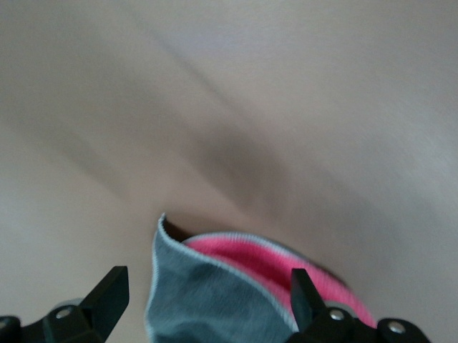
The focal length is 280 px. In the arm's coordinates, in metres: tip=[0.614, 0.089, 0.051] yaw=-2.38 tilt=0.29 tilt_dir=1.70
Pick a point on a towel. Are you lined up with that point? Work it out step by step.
Towel: pixel (222, 284)
Spot straight below the gripper: (228, 226)
Offset right in the picture ≈ 0.000 m
Offset up in the picture ≈ -0.035 m
Picture right, in the arm's axes = (cos(yaw), sin(yaw)) = (cos(-2.38), sin(-2.38)) = (-0.724, -0.690)
Picture up, in the arm's axes = (-sin(yaw), cos(yaw)) = (0.690, -0.724)
Move = offset right × picture right + offset up × picture up = 0.000 × (-0.724, -0.690) + (-0.035) × (0.690, -0.724) = (-0.024, 0.025) m
Target = tip + move = (0.614, 0.089) + (-0.024, 0.025) = (0.590, 0.114) m
Distance to move = √((-0.024)² + 0.025²) = 0.035 m
Lined up (within 0.02 m)? 0.035 ≥ 0.02, so no
